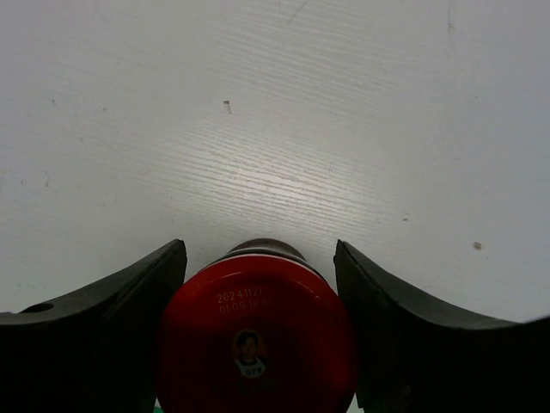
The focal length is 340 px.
Q1. Estimate the distance between the camera and the red-lidded dark jar at (256, 339). (Unit: cm) Answer in a sentence.
A1. The red-lidded dark jar at (256, 339) appears at a camera distance of 10.2 cm.

